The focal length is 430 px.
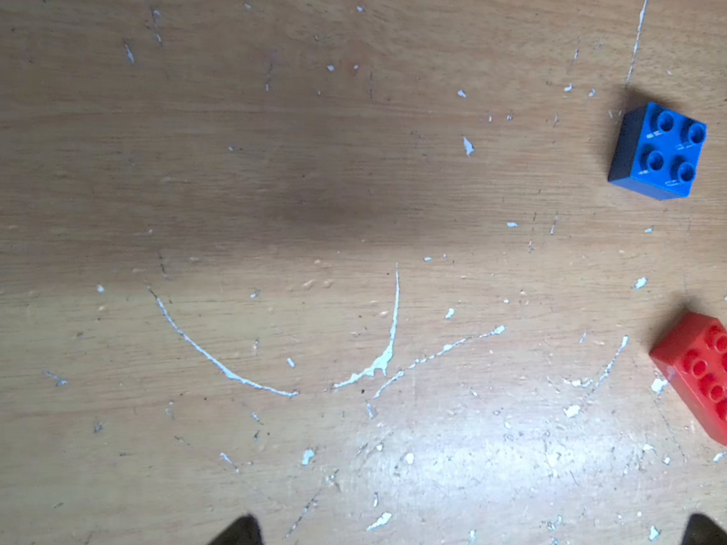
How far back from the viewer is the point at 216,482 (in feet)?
0.672

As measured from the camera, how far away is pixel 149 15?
188mm

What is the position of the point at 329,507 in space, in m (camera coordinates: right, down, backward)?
(-0.014, 0.104, -0.206)

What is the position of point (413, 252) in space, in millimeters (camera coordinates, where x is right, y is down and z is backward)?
(24, -8, -195)

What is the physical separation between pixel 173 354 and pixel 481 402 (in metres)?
0.138

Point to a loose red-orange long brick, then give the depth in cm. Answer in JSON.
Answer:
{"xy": [716, 380], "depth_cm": 17.6}

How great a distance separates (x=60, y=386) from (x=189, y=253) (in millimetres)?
71

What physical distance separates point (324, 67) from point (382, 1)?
0.117ft

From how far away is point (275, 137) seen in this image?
0.627 ft

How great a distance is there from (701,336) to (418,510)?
0.161 m

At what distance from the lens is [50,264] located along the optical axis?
19.7 cm

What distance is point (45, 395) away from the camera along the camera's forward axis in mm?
202

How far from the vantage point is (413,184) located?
19.2 cm

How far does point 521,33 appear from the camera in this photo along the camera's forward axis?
0.185 metres

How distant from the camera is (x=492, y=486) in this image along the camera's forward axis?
20.5cm
